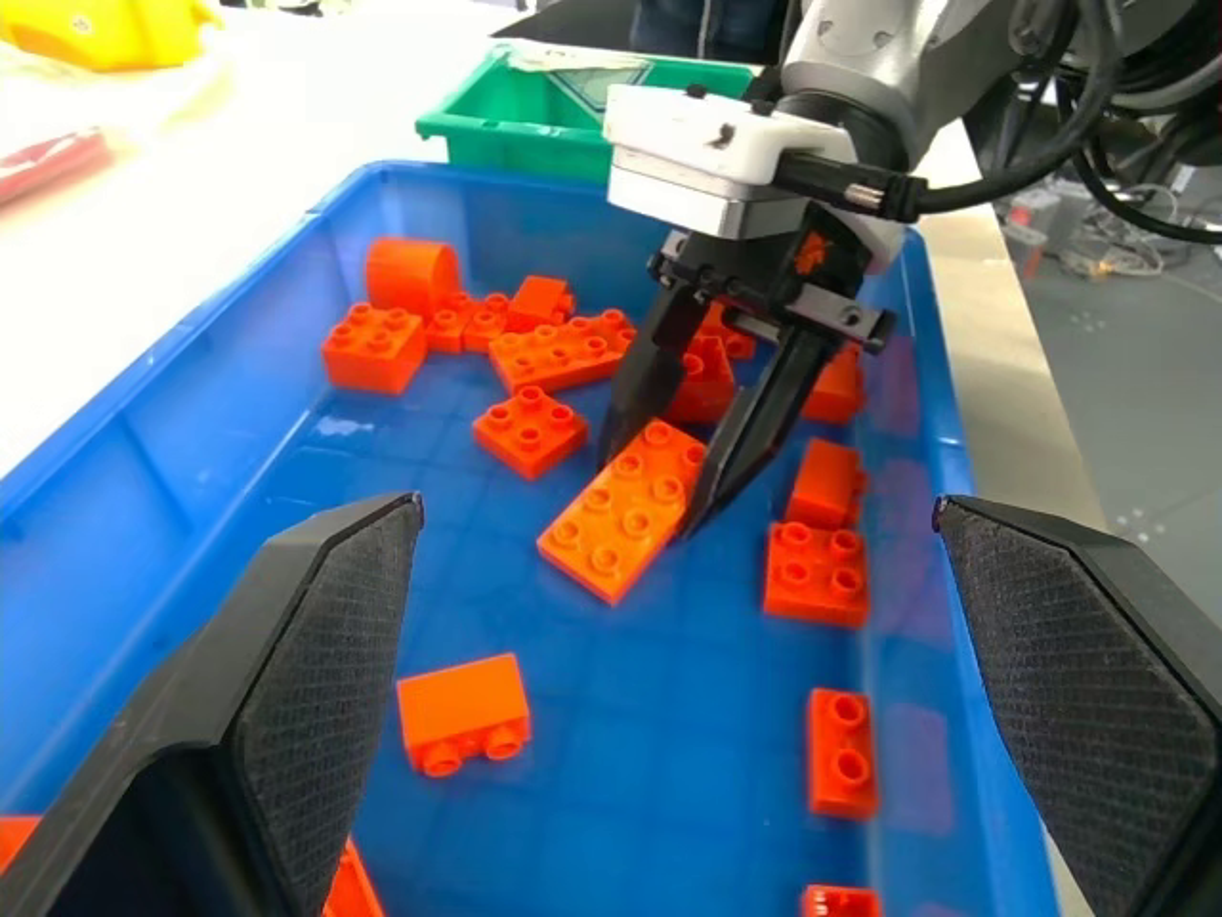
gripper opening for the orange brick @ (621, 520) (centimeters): 3.2
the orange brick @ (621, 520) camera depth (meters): 0.234
